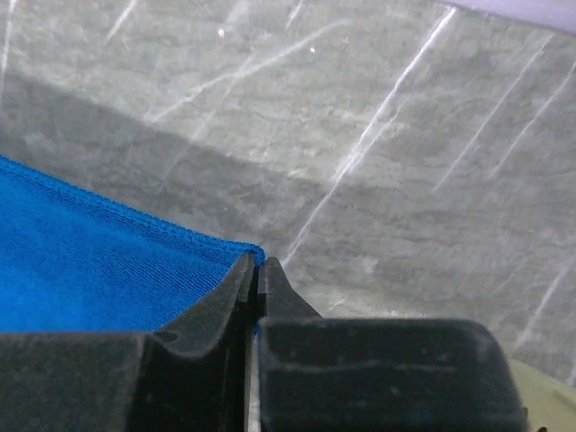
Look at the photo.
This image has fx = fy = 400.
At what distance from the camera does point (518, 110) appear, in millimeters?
189
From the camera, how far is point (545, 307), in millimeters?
186
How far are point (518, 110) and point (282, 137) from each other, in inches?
4.4
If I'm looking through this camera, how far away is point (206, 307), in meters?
0.091
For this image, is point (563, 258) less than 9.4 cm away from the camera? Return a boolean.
false
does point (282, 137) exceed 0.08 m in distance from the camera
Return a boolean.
true
